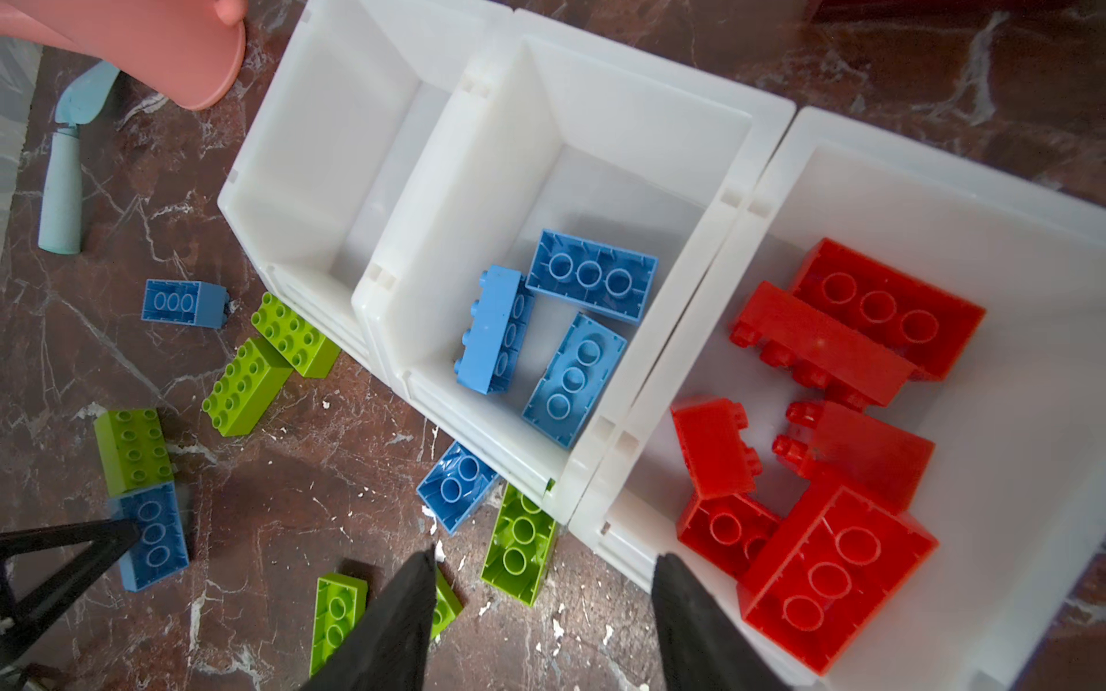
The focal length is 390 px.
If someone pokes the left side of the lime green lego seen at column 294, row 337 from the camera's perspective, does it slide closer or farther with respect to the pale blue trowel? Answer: farther
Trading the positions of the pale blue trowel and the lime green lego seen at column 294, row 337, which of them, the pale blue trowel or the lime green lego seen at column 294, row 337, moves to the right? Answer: the pale blue trowel
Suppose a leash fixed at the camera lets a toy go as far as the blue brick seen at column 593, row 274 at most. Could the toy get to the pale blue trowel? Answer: no
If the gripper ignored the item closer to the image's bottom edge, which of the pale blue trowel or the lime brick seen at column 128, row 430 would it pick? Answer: the pale blue trowel
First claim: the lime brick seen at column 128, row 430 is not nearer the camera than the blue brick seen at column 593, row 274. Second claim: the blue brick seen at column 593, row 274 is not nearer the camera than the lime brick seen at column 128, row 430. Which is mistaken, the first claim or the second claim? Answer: the second claim
